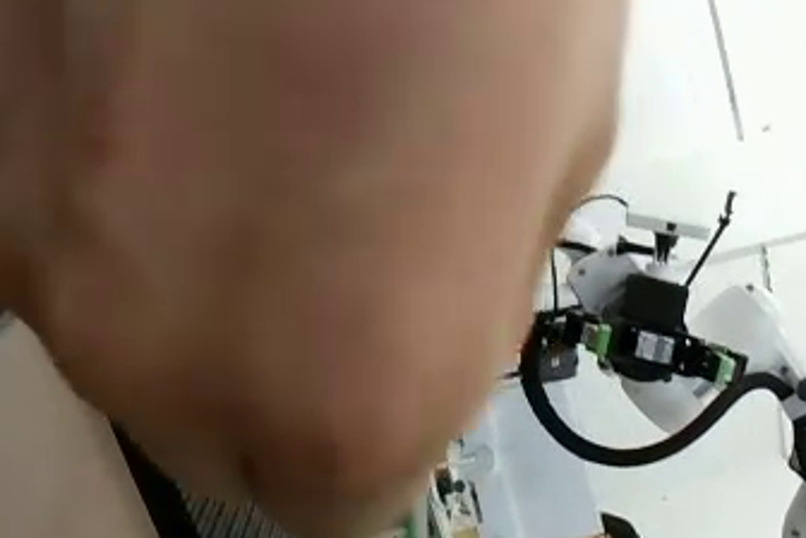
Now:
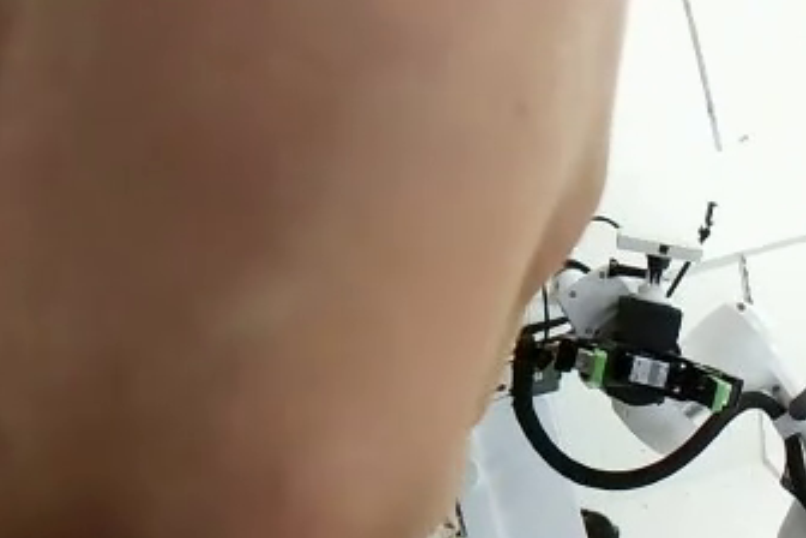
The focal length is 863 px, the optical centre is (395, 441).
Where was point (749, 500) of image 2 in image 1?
[766, 492]
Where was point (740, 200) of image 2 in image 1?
[760, 190]
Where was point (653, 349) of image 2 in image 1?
[659, 326]
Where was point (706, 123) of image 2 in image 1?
[728, 114]
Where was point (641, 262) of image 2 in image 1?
[649, 240]
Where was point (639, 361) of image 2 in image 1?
[644, 337]
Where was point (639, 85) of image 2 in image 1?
[661, 75]
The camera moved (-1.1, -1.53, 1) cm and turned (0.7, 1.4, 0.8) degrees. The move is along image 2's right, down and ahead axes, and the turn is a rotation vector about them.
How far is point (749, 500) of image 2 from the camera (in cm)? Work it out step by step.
In image 1: (766, 492)
Lens distortion: too large to triangulate
Depth by eye ≈ 456.0 cm
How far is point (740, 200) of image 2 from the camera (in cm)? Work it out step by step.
In image 1: (760, 190)
Lens distortion: too large to triangulate
Depth by eye ≈ 413.5 cm
